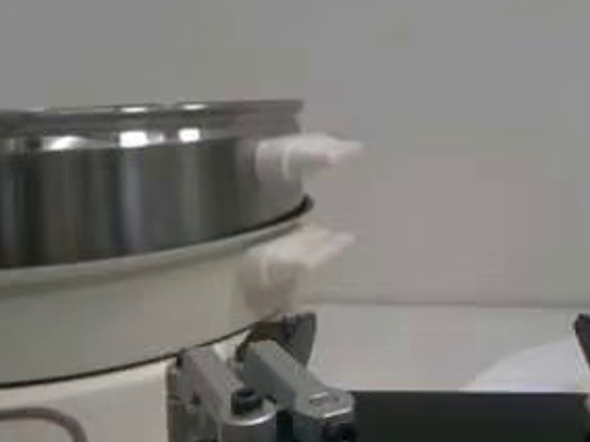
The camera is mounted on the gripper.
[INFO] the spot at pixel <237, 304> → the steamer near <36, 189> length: 121 millimeters
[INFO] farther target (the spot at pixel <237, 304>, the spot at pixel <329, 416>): the spot at pixel <237, 304>
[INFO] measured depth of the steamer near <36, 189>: 337 millimeters
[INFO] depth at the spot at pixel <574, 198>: 645 millimeters
